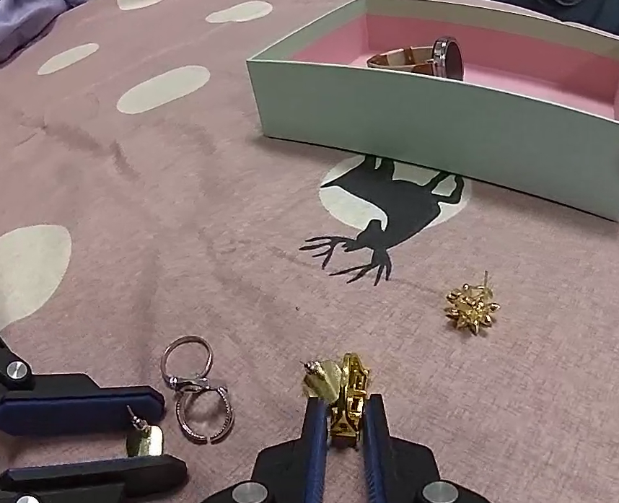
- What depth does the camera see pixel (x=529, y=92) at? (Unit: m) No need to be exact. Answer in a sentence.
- From the viewpoint of this photo, pixel (x=529, y=92) is 0.26 m away.
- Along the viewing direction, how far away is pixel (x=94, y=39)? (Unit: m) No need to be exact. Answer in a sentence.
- The estimated depth of pixel (x=94, y=39) from the camera is 0.42 m.
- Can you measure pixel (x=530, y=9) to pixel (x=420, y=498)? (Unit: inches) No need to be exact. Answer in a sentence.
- The direct distance between pixel (x=530, y=9) and pixel (x=420, y=498) works out to 36 in.
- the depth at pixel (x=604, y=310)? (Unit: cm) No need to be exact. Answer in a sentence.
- The depth of pixel (x=604, y=310) is 13 cm.
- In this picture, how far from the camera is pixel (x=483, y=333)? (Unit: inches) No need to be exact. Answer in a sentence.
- The camera sees pixel (x=483, y=333) at a depth of 5 in.
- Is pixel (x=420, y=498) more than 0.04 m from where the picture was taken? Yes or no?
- Yes.
